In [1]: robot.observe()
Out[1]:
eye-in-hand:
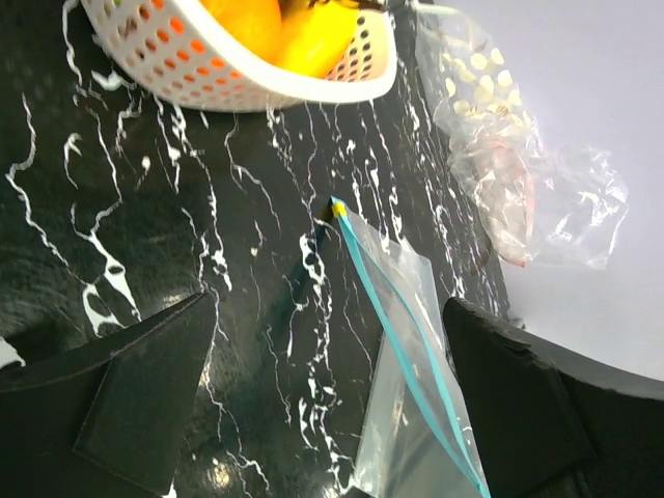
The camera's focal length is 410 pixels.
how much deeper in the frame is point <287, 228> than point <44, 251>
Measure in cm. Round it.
14 cm
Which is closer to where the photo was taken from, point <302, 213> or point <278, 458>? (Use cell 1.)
point <278, 458>
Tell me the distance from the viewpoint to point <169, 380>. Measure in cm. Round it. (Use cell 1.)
11 cm
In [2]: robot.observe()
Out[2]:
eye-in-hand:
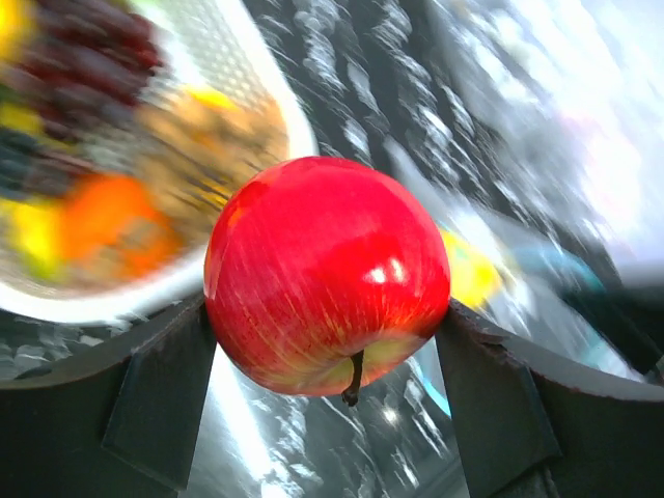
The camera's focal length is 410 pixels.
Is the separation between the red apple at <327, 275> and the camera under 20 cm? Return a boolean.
true
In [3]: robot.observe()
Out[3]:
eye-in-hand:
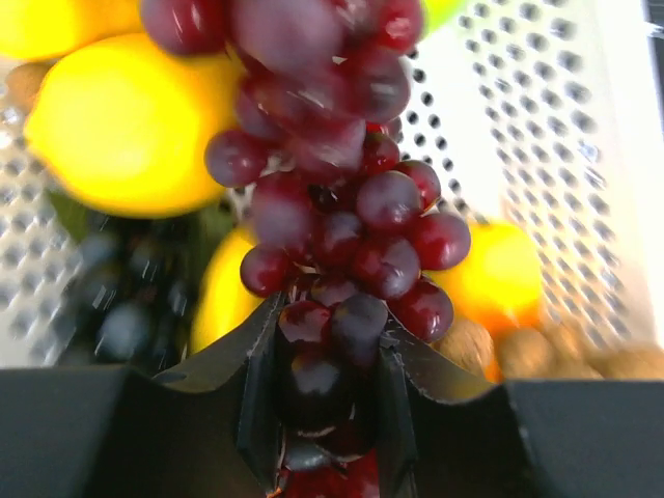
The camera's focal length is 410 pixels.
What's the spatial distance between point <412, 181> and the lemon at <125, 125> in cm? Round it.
10 cm
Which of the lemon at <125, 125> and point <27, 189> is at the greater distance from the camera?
point <27, 189>
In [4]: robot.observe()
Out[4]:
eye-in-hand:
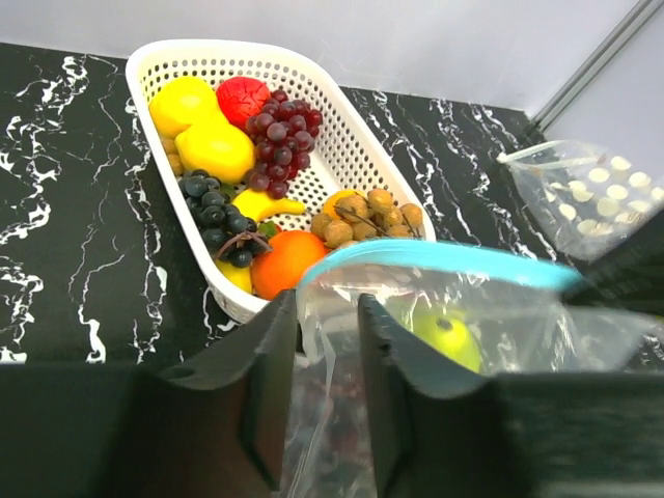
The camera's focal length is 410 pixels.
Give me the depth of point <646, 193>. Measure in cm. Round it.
63 cm
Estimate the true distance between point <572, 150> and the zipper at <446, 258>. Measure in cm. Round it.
67 cm
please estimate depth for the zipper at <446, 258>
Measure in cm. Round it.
19 cm
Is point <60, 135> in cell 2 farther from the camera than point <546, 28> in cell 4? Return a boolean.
false
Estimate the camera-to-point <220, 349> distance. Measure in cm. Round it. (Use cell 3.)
9 cm
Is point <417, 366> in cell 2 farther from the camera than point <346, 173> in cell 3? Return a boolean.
true
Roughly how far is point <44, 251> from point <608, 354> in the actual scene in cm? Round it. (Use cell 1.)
90 cm
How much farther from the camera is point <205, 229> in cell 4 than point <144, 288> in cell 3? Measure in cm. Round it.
18 cm
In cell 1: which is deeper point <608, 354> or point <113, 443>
point <608, 354>
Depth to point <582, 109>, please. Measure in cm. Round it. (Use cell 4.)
83 cm
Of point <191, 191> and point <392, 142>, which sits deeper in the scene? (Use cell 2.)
point <392, 142>
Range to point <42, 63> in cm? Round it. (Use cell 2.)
24 cm
